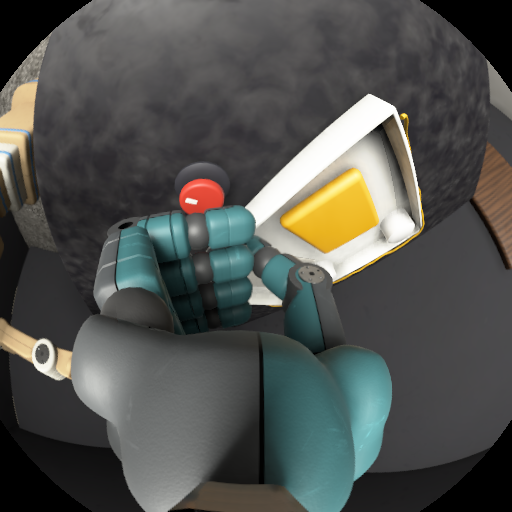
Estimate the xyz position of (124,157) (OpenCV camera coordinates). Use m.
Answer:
(-0.161, -0.120, 0.160)

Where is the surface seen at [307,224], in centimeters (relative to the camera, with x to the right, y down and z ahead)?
(8.7, -5.3, 29.7)

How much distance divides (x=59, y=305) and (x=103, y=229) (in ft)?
6.091

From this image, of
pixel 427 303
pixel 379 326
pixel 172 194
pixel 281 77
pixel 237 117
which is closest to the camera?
pixel 281 77

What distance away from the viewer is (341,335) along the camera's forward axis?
8.1 cm

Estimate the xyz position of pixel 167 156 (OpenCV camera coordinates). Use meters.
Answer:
(-0.107, -0.120, 0.180)

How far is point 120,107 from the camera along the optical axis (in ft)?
0.350

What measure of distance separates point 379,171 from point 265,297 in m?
0.555

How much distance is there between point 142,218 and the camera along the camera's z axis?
0.301ft

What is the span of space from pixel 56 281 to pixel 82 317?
48.8cm

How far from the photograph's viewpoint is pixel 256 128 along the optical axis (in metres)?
0.173

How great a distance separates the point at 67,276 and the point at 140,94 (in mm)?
2129

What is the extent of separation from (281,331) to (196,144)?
1.180m

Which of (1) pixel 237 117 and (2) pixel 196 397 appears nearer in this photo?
(2) pixel 196 397

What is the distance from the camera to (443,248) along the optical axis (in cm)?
49.6

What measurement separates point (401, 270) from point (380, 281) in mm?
119

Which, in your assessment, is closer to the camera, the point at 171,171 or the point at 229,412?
the point at 229,412

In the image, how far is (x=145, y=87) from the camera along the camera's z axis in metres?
0.100

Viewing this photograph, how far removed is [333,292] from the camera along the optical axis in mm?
922

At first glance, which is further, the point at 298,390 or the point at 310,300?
the point at 310,300

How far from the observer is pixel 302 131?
0.182 metres

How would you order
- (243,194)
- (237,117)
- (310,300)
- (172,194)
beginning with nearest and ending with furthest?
(310,300)
(237,117)
(172,194)
(243,194)

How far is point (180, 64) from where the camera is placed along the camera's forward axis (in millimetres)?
91
